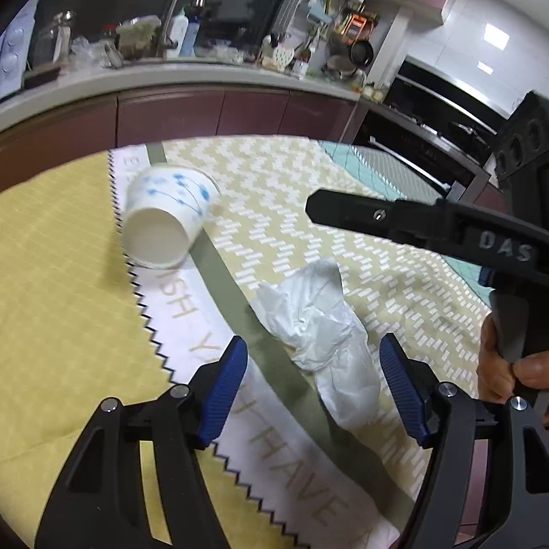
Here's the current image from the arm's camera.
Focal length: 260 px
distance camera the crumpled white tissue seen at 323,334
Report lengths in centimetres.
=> About 14.4 cm.
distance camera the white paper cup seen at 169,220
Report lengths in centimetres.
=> About 14.6 cm.
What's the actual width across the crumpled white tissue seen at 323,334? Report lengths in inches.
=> Close to 1.9 in.
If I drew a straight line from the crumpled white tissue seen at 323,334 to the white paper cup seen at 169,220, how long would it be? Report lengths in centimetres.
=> Close to 11.9 cm.
